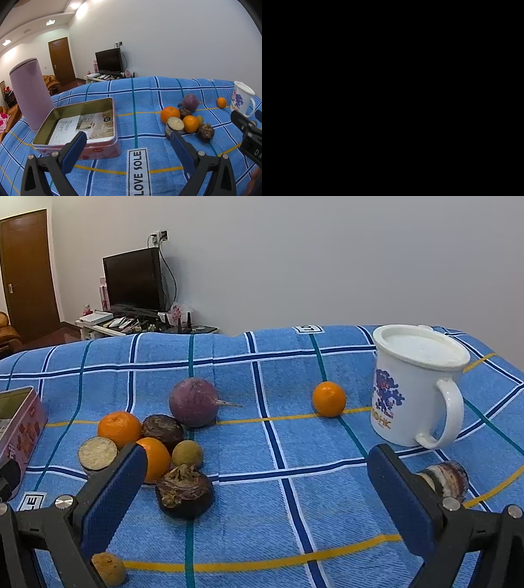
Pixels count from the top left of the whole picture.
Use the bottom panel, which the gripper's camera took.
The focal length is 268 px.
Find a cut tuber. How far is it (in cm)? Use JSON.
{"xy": [96, 453], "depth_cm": 18.5}
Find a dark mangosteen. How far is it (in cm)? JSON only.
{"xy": [185, 491], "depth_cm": 17.0}
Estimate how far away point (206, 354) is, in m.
0.321
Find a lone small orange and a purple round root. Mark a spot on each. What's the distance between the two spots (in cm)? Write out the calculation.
Lone small orange: pixel (328, 398), depth ≈ 27.0 cm
Purple round root: pixel (193, 402), depth ≈ 25.0 cm
Difference across the image ≈ 13.6 cm
Depth difference = 27.0 − 25.0 = 2.0 cm
Straight-line distance = √(difference across the image² + depth difference²) = √(13.6² + 2.0²) = 13.7 cm
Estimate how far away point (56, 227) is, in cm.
266.6
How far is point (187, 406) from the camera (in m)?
0.249
